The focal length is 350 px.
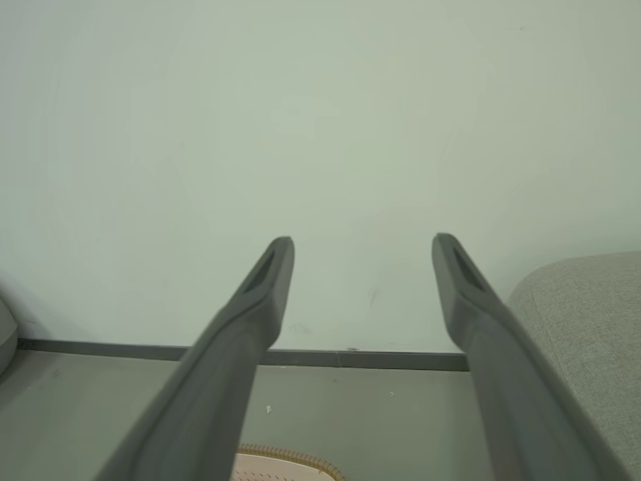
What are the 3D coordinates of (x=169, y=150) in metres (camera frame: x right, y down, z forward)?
(-0.257, -0.156, 0.620)

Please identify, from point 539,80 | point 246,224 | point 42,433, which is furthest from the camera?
point 42,433

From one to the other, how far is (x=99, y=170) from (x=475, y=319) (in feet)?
2.53

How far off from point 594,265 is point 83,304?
107.9 cm

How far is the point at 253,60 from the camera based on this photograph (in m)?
0.50

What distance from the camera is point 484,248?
1.804 ft

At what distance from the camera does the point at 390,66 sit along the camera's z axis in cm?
45.3

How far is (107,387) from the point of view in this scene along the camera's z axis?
896 millimetres

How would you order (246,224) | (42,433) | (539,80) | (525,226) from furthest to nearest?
(42,433) > (246,224) > (525,226) > (539,80)

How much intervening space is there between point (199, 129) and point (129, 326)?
0.60 meters

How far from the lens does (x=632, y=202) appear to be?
45.1 centimetres

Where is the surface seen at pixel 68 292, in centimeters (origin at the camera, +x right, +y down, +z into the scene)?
(-63.3, 13.0, 92.4)

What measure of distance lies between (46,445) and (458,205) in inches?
38.24

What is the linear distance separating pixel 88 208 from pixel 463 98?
73.7cm

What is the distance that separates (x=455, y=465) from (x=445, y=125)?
52.9 cm

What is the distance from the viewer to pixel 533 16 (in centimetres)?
37.9

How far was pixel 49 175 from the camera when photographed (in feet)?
2.39

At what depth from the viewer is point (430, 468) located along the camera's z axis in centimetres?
56.1

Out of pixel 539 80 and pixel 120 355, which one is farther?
pixel 120 355

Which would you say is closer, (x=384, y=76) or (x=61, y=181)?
(x=384, y=76)

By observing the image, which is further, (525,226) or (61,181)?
(61,181)

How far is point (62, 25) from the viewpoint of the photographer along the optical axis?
557mm

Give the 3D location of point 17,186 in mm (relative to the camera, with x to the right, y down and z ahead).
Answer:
(-644, -115, 774)
